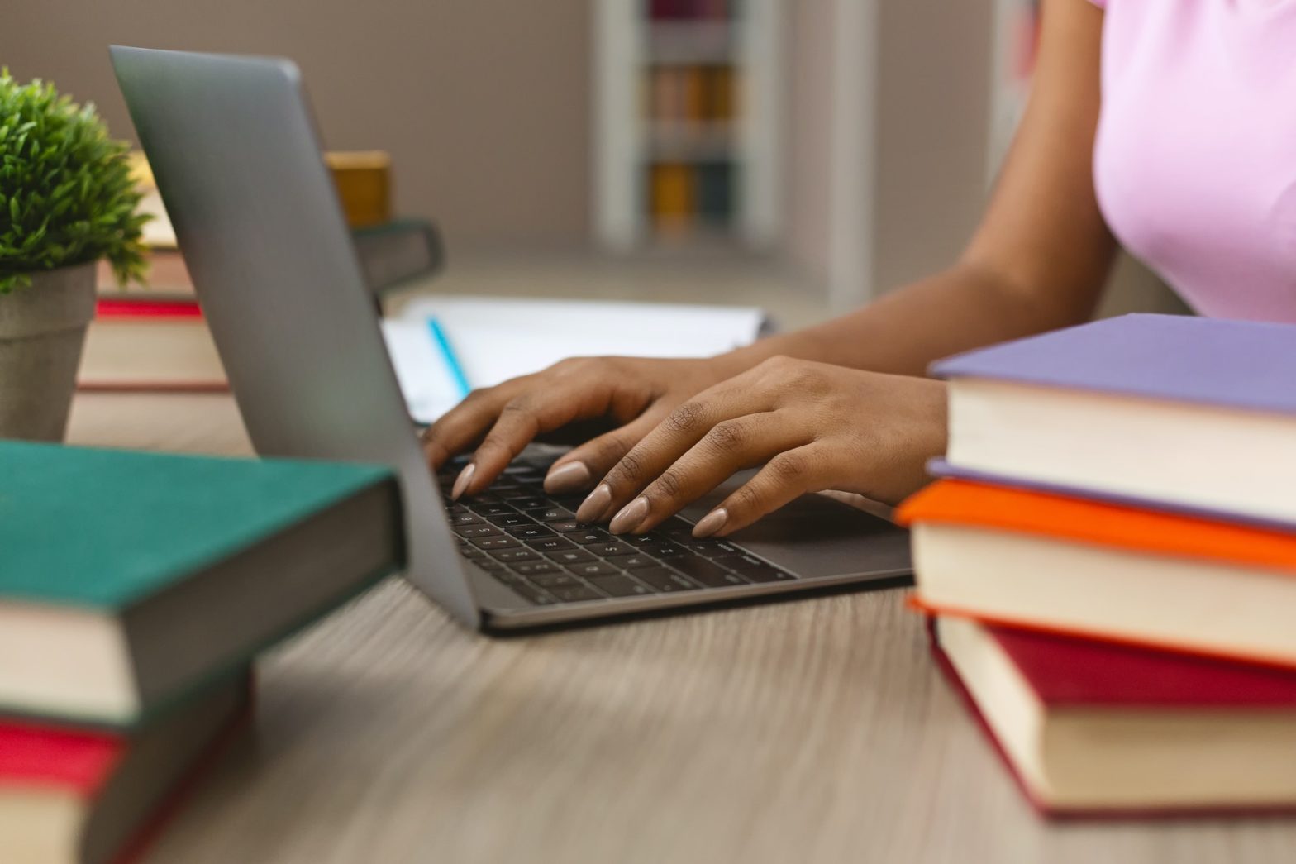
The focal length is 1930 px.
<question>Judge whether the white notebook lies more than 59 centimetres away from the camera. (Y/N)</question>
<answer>Y</answer>
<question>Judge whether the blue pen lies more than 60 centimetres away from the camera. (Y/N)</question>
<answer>Y</answer>
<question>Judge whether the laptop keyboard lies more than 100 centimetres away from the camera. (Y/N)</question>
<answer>N</answer>
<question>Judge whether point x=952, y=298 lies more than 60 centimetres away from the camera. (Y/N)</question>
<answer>Y</answer>
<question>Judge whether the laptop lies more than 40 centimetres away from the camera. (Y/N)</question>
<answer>Y</answer>
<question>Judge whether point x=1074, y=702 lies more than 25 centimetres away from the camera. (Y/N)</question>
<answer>Y</answer>
